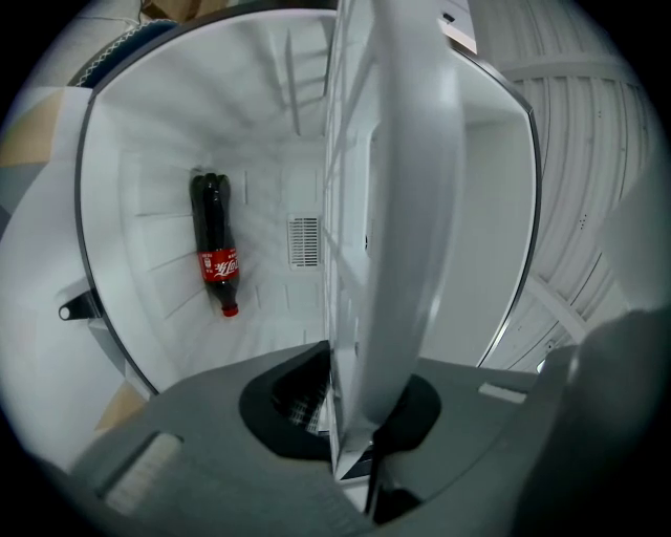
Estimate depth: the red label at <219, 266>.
215 mm

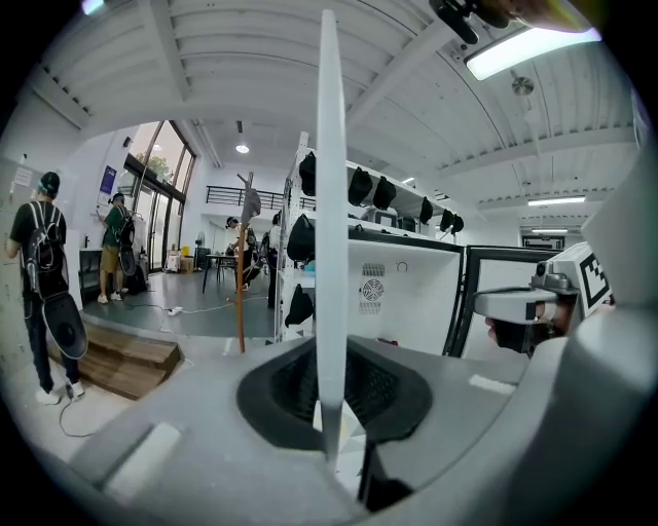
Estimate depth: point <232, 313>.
1904 mm

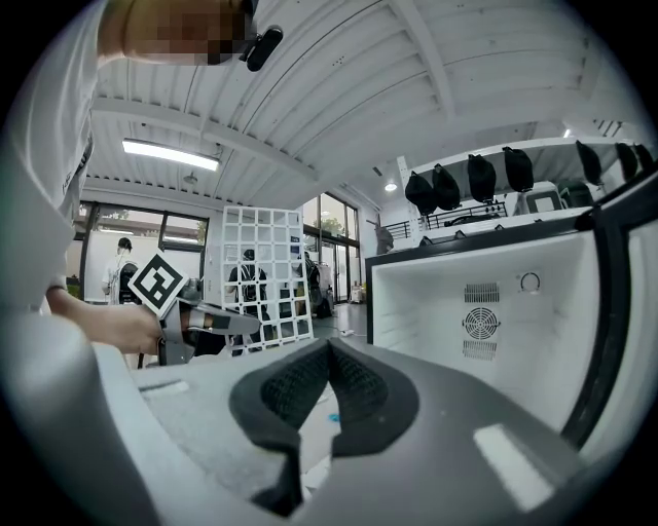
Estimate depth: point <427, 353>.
384 mm

